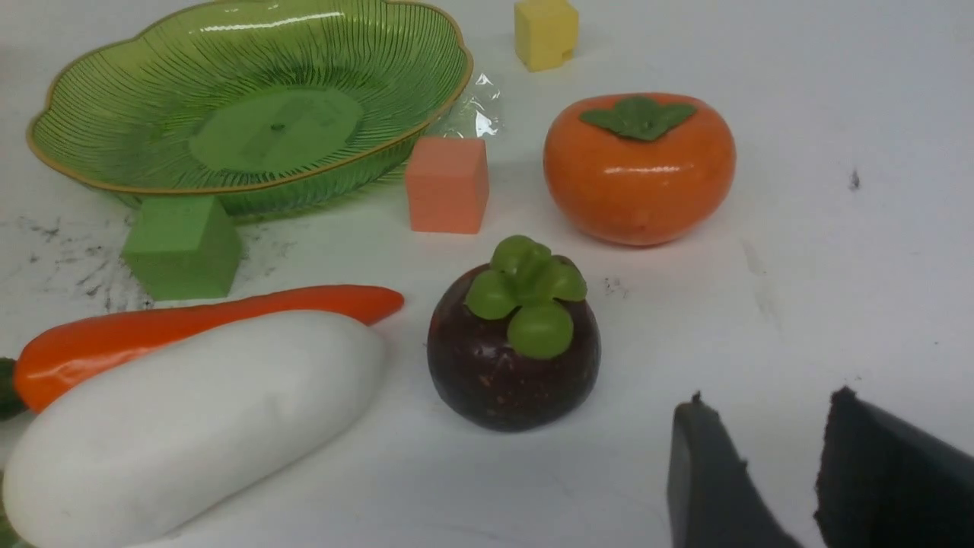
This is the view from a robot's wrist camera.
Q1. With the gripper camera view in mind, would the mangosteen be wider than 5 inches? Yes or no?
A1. no

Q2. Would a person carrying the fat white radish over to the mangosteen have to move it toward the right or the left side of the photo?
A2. right

